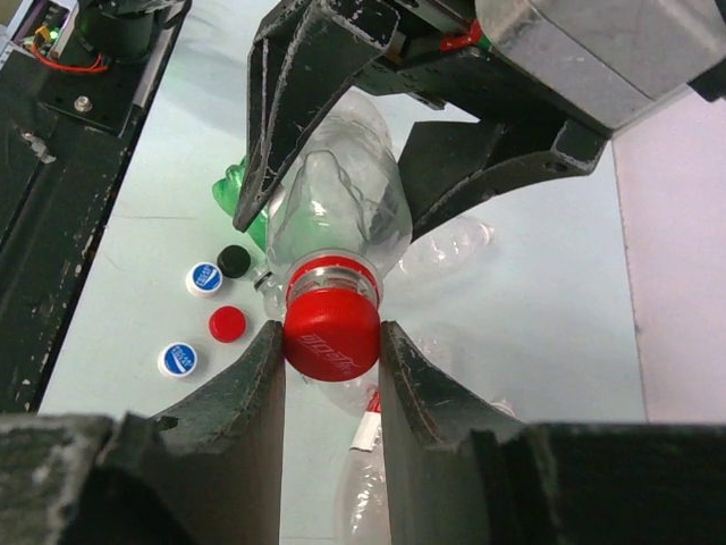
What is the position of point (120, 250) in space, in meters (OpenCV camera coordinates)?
(-0.210, -0.019, 0.410)

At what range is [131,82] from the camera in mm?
456

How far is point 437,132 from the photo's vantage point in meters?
0.219

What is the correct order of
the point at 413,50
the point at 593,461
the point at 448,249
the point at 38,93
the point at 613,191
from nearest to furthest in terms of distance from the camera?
the point at 593,461 < the point at 413,50 < the point at 38,93 < the point at 448,249 < the point at 613,191

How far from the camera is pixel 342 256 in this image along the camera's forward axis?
15.2cm

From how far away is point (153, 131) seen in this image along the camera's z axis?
45.9cm

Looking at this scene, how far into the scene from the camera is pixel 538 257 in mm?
678

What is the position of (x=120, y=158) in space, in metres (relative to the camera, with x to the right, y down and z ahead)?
(-0.222, -0.105, 0.434)

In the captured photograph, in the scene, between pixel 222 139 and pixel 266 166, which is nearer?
pixel 266 166

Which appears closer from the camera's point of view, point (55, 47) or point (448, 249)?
point (55, 47)

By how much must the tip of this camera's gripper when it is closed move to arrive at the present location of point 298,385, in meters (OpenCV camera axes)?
(-0.051, 0.087, 0.301)

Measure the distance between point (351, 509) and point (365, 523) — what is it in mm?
18

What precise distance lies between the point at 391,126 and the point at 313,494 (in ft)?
1.409

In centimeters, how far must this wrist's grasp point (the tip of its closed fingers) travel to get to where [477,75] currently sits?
9.0

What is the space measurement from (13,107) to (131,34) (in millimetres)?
120

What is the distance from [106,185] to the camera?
16.53 inches

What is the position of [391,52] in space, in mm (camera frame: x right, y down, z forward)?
(10, -79, 176)

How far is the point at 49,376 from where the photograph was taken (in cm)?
35.6

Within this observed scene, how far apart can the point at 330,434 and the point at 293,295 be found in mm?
335

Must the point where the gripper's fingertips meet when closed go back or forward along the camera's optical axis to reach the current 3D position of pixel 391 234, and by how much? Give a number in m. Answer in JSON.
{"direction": "forward", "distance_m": 0.037}

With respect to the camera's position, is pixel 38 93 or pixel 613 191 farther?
pixel 613 191

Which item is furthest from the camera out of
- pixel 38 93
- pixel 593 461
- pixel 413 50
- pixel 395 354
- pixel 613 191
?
pixel 613 191

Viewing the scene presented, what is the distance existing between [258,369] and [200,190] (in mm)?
399

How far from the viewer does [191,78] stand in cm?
49.8

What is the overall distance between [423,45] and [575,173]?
66 mm

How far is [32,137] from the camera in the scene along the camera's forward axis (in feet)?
1.299

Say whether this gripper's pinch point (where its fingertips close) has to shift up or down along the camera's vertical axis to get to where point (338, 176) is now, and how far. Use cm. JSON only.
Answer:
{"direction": "up", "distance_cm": 5.3}
